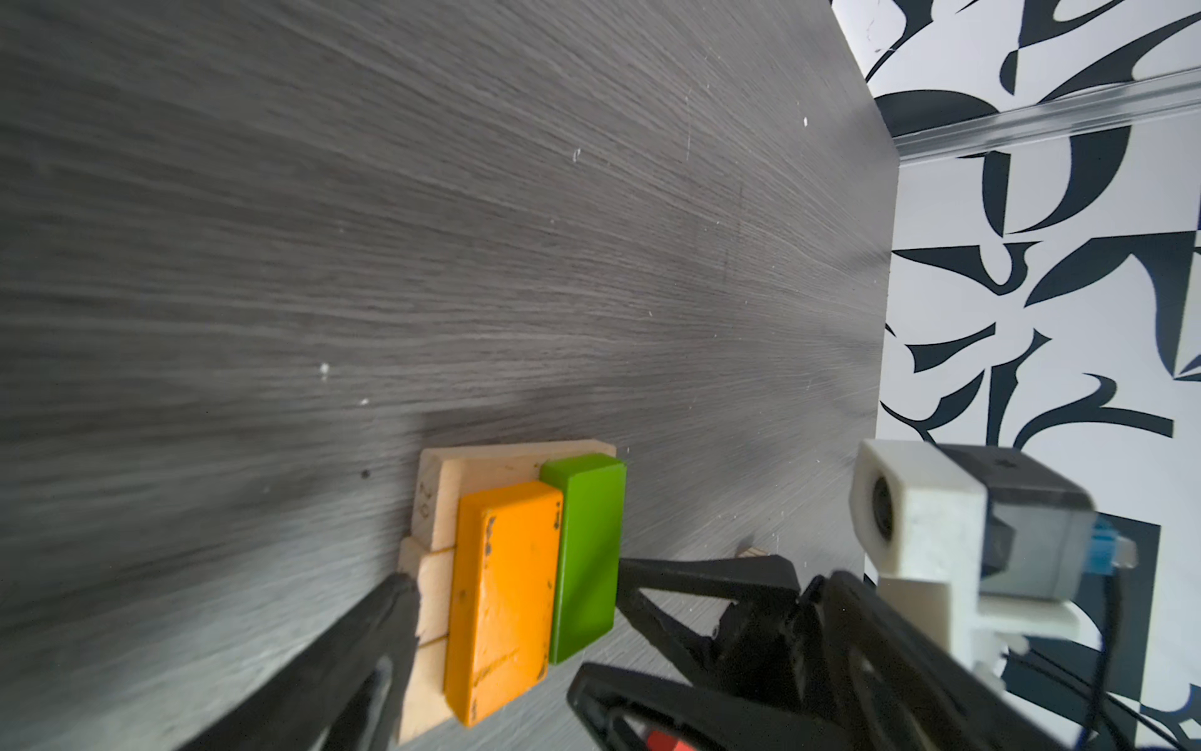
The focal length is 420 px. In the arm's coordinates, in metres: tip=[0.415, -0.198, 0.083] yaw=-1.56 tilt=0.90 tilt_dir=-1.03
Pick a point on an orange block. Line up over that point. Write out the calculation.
Orange block: pixel (506, 541)
Where the gripper would land: (503, 544)
Error right in the picture ≈ 0.002 m
Error up in the picture ≈ 0.001 m
Picture right, in the arm's axes = (cos(yaw), sin(yaw)) = (cos(-1.56), sin(-1.56)) = (0.011, -1.000)
Picture up, in the arm's axes = (-sin(yaw), cos(yaw)) = (1.000, 0.011)
Move = error right × picture right + error up × picture up = 0.002 × (0.011, -1.000) + 0.001 × (1.000, 0.011) = (0.001, -0.002) m
Target = tip + move = (0.415, -0.198) + (0.001, -0.002) = (0.416, -0.200) m
Distance to move = √(0.001² + (-0.002)²) = 0.002 m
Lined up to begin with (within 0.02 m)? 0.002 < 0.02, so yes
